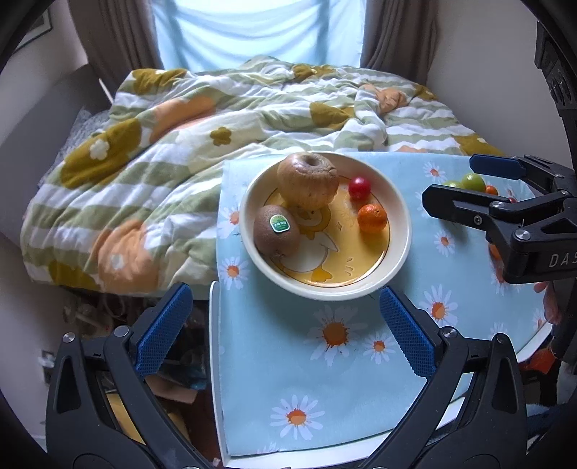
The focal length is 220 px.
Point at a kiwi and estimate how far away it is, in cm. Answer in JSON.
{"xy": [275, 232], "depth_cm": 22.0}
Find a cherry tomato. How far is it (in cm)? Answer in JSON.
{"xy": [359, 186], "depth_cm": 27.0}
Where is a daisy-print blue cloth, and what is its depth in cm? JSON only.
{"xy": [311, 373], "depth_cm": 18.2}
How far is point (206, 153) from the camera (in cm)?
60.1
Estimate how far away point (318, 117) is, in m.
0.663
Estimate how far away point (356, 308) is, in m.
0.218
